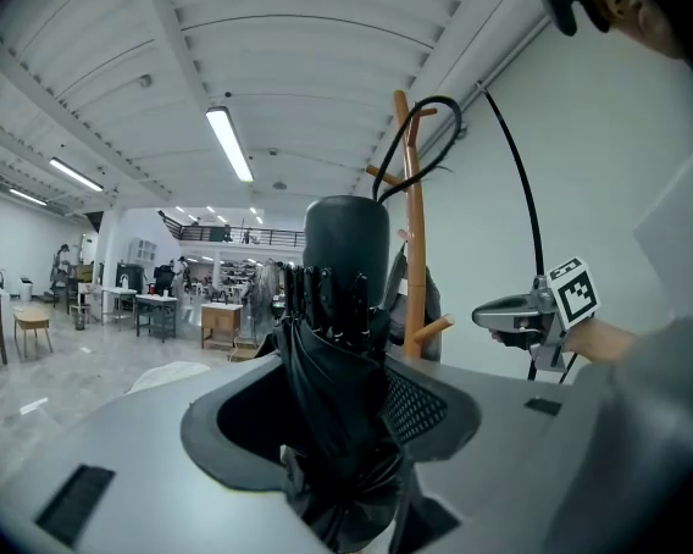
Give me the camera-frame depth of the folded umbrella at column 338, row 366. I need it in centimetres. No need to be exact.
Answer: 9 centimeters
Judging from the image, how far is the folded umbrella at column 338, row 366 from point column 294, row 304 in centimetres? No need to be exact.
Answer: 4 centimeters
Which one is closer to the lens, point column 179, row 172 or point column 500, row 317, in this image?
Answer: Point column 500, row 317
